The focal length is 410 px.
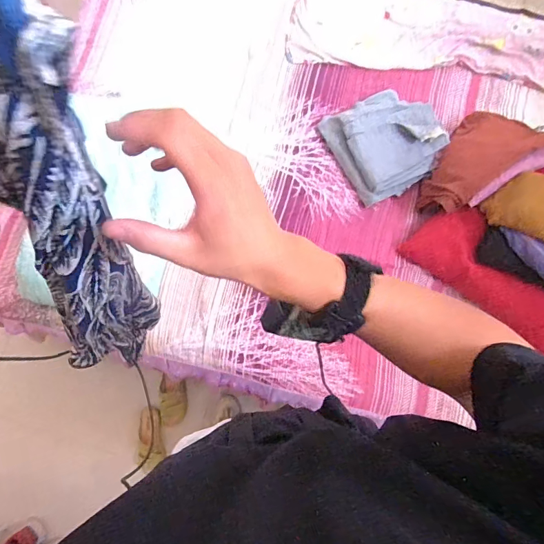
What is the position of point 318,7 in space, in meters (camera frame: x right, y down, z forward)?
(0.118, -0.730, 1.299)

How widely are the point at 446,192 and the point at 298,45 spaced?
58.5 cm

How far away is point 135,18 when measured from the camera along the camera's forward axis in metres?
1.231

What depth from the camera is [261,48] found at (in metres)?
1.235

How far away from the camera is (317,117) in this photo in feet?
3.839

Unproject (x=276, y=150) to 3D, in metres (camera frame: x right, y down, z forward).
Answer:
(0.002, -0.306, 1.136)

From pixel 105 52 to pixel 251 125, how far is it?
47.4 cm

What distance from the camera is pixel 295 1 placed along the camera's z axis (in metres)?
1.293

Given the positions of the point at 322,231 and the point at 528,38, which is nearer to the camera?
the point at 322,231

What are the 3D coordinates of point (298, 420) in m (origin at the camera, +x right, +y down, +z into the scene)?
(0.035, 0.202, 0.531)

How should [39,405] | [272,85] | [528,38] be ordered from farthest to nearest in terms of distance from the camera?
[39,405] > [528,38] > [272,85]

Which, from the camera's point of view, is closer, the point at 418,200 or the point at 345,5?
the point at 418,200

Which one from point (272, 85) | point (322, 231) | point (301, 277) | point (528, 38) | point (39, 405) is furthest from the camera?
point (39, 405)

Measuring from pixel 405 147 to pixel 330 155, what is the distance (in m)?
0.175

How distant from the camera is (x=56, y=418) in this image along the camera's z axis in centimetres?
155.6

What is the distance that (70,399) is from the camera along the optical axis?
1574mm

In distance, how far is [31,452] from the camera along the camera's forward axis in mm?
1501

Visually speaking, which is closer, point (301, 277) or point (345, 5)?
point (301, 277)

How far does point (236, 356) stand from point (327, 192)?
1.580 feet

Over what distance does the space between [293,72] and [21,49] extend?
1.175 meters

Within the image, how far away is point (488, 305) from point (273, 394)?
1.756ft

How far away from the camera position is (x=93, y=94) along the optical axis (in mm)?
1140

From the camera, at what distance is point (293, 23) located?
1.277 metres
